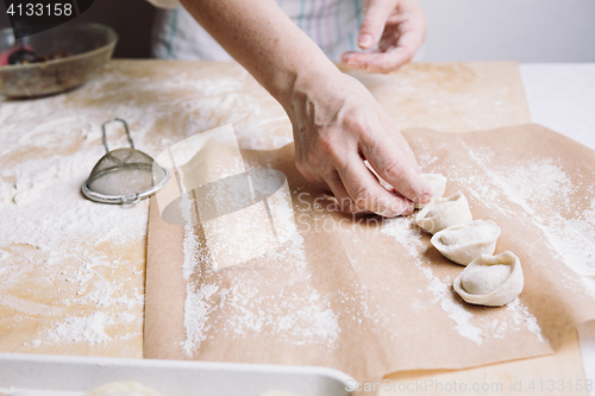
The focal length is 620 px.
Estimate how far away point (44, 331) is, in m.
0.42
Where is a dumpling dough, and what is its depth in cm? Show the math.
Position in the image: (490, 280)
Edges: (455, 290), (521, 271)
Size in the image = √((521 - 455)² + (290 - 271)²) = 69 px
True size ≈ 4.6 cm
Distance from the camera = focal length × true size / size in the image = 620 × 4.6 / 69 = 41.3 cm
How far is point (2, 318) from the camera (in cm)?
42.9
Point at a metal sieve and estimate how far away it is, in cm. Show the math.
Position in the image: (124, 174)
Edges: (85, 182), (166, 169)
Size in the image = √((166 - 85)² + (182 - 169)²) = 82 px
True size ≈ 7.4 cm
Distance from the camera = focal length × true size / size in the image = 620 × 7.4 / 82 = 56.0 cm
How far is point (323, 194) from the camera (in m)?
0.55
